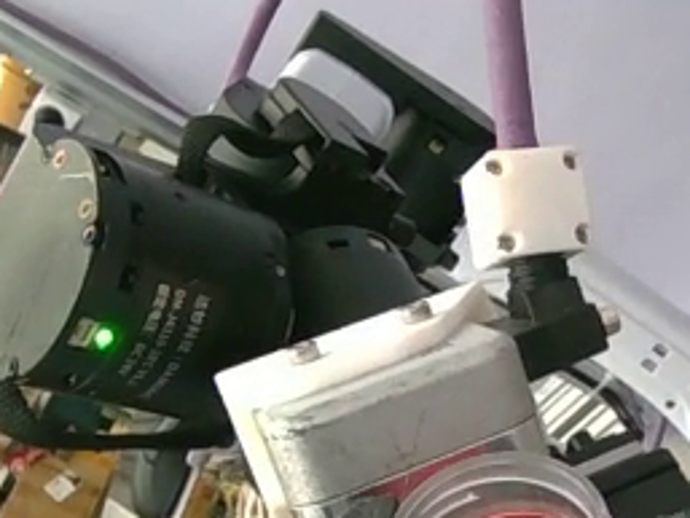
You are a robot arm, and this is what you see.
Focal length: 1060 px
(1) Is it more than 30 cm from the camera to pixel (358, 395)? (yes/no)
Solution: no
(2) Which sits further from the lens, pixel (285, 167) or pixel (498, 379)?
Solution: Pixel (285, 167) is deeper.
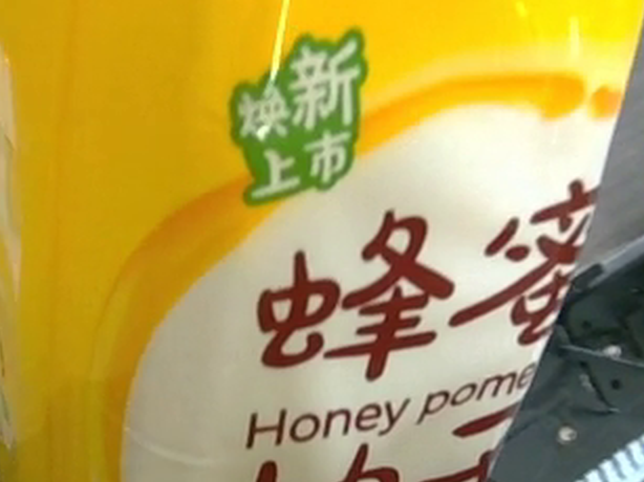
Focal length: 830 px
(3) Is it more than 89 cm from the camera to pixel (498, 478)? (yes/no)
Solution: no
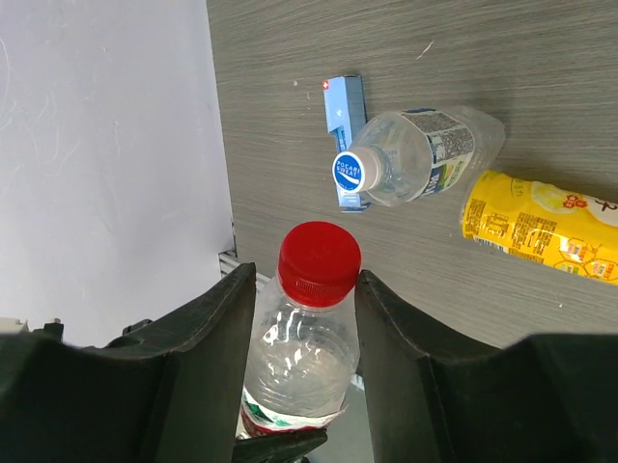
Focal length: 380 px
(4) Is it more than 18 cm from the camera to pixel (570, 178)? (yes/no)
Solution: yes
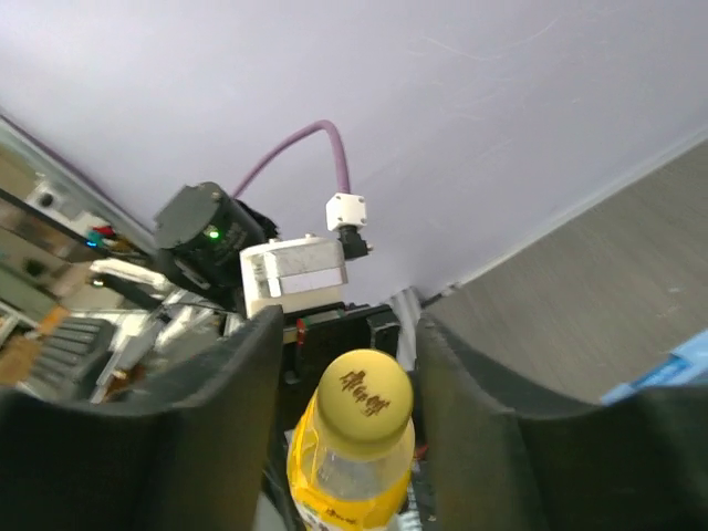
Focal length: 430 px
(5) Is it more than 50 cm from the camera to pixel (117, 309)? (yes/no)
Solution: yes
